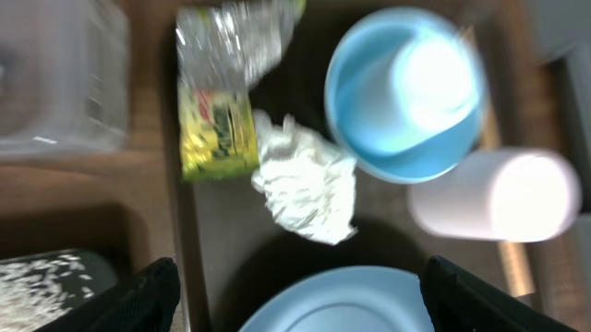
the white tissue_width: 0.074 m
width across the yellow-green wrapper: 0.053 m
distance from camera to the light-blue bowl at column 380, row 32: 0.217 m
